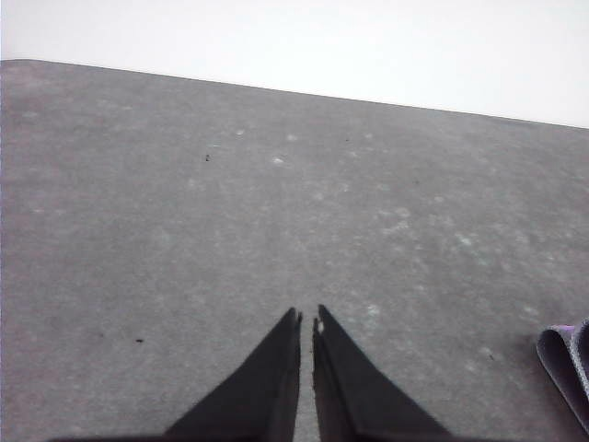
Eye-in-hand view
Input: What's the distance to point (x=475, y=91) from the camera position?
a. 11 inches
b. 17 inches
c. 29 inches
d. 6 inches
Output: c.
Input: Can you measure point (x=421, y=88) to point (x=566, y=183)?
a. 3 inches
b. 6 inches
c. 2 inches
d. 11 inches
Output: d.
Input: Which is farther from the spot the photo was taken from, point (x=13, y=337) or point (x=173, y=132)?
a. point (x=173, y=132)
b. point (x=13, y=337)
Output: a.
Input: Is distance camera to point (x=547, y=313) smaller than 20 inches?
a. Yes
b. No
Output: a.
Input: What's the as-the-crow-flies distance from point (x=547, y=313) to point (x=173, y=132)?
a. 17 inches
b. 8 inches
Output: a.
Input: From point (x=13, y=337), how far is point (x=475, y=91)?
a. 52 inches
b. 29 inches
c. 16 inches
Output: b.
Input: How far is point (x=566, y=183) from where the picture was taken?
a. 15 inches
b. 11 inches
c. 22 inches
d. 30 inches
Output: c.
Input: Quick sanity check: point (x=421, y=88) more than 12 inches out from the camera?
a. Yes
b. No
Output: a.
